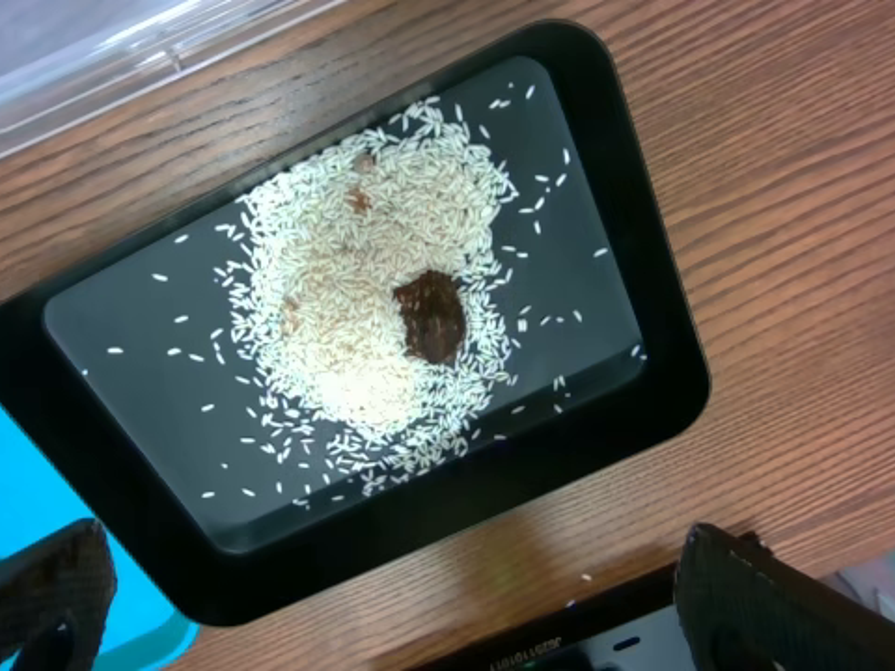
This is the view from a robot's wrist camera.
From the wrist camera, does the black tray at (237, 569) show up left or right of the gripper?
Left

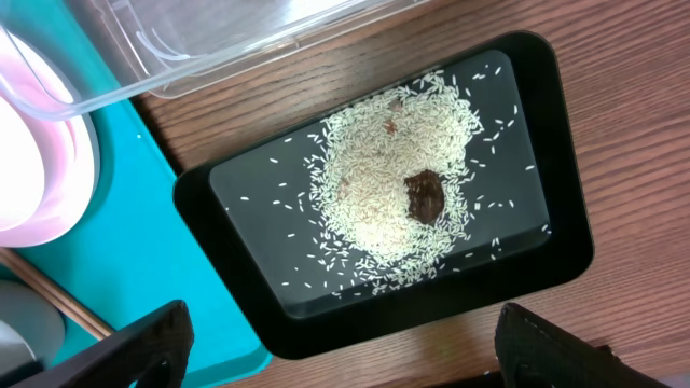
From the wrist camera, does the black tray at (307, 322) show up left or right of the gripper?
Left

